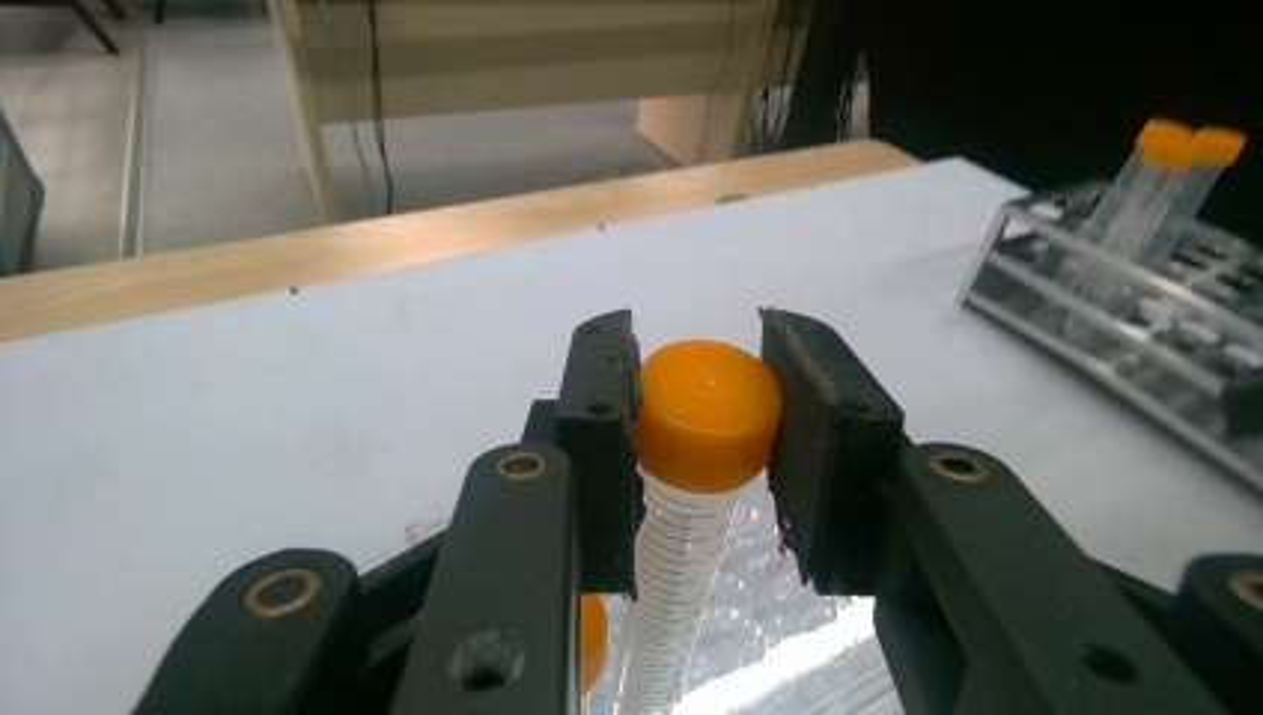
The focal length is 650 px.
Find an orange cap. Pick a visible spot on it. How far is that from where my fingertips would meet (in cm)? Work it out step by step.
Where the fingertips would meet: pixel (688, 369), depth ≈ 11.2 cm
Orange cap: pixel (707, 418), depth ≈ 9.1 cm
Ahead = object depth − fingertip depth = 9.1 − 11.2 = -2.1 cm
Right of the fingertips ≈ 0.1 cm
Down from the fingertips ≈ 0.7 cm
Straight-line distance = √(ahead² + right² + down²) = √((-2.1)² + 0.1² + 0.7²) = 2.2 cm
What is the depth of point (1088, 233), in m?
0.36
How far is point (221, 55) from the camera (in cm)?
274.5
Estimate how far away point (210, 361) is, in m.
0.32
